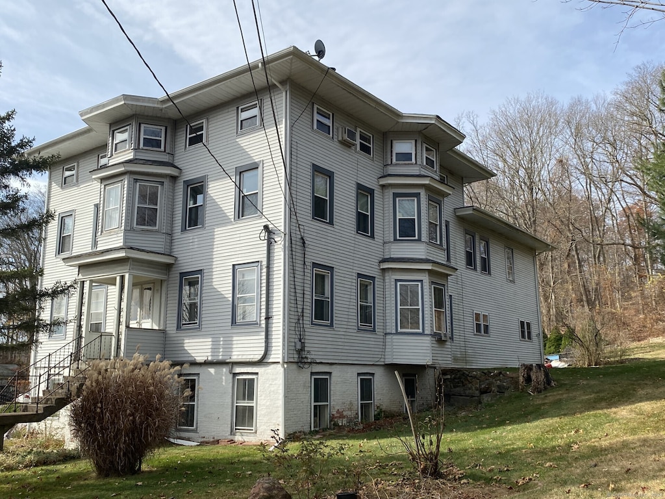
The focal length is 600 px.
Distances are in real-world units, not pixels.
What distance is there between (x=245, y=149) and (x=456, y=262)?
9936mm

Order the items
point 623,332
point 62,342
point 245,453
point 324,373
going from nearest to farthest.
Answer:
point 245,453
point 324,373
point 62,342
point 623,332

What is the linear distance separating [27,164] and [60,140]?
6.72 metres

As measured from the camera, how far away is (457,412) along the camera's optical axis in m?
17.7

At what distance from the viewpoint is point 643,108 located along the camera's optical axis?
39312 millimetres

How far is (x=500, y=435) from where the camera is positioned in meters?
12.8

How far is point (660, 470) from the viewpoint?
8406 millimetres

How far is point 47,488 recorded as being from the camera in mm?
10219

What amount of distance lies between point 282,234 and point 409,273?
5.08m

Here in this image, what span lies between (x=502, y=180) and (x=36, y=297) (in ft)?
119

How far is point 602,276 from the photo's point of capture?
1698 inches

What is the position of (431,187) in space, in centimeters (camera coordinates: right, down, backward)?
(325, -204, -1964)

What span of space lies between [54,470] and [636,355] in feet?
85.3

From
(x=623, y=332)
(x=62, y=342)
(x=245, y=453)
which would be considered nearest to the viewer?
(x=245, y=453)

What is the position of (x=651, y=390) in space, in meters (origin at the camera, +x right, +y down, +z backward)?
(8.45, 3.75, -15.86)

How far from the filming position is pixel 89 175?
2223cm

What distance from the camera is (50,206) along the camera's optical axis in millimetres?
23609

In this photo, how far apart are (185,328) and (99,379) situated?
6862mm

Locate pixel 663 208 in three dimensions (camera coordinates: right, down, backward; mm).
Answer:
(10647, -1327, -19234)

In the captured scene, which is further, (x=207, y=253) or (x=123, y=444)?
(x=207, y=253)

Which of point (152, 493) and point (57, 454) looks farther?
point (57, 454)

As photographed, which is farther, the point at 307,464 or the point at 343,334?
the point at 343,334

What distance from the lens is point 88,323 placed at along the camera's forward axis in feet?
61.3
